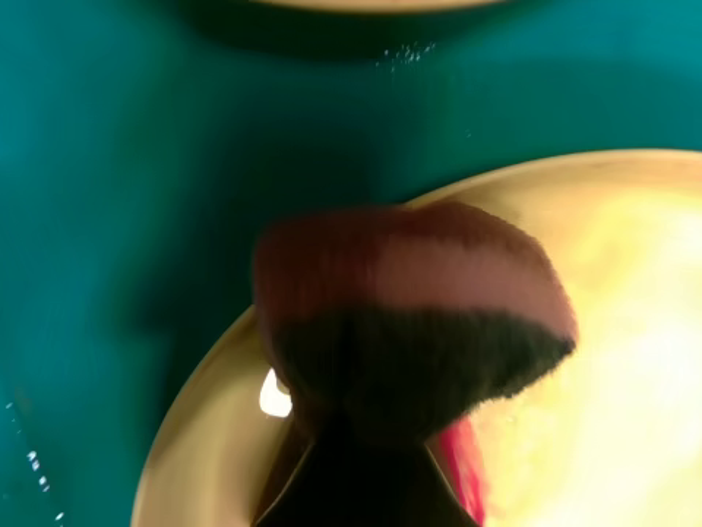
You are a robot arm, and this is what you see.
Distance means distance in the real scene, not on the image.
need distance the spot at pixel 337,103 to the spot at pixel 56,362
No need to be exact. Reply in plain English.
The Euclidean distance from the spot at pixel 337,103 to the spot at pixel 56,362 measures 8 cm.

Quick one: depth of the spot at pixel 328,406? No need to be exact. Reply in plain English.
The spot at pixel 328,406 lies at roughly 8 cm from the camera.

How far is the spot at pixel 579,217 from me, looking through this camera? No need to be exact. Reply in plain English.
The spot at pixel 579,217 lies at roughly 10 cm from the camera.

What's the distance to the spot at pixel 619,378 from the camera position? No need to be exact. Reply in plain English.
The camera sees the spot at pixel 619,378 at a depth of 11 cm.

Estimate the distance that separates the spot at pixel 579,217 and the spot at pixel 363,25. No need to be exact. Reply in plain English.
The spot at pixel 363,25 lies at a distance from the spot at pixel 579,217 of about 6 cm.

